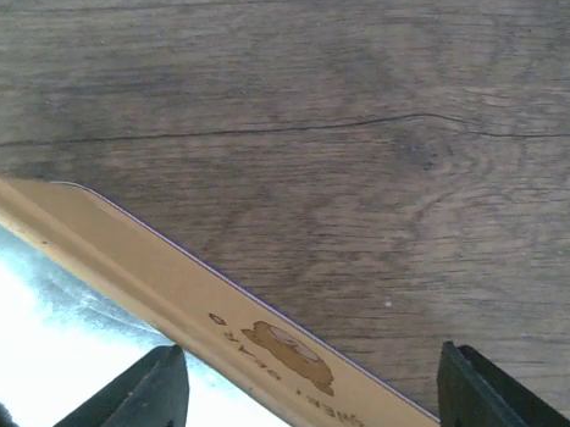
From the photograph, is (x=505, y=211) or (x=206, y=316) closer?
(x=206, y=316)

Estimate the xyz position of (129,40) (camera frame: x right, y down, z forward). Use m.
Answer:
(-0.046, -0.052, 0.143)

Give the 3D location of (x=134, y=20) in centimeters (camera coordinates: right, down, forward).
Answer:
(-4.5, -5.8, 14.2)

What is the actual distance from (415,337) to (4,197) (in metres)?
0.110

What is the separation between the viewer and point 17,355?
14.1cm

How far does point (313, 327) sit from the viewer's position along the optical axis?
0.140 m

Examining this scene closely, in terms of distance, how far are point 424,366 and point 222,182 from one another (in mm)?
80

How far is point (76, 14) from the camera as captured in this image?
0.470 ft

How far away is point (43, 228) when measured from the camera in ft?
0.293

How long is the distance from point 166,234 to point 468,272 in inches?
3.52

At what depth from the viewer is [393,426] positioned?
0.108 metres

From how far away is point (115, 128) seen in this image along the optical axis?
0.468 feet

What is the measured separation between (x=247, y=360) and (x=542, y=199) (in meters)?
0.100

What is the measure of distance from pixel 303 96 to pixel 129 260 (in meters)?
0.070

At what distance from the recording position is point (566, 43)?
5.39 inches

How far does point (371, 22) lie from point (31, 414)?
0.152 m

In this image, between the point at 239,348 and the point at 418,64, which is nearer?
the point at 239,348

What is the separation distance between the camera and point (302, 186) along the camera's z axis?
0.460 feet

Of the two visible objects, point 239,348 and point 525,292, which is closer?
point 239,348

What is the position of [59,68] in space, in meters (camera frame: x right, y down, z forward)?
(-0.068, -0.043, 0.143)

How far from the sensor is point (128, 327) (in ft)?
0.459
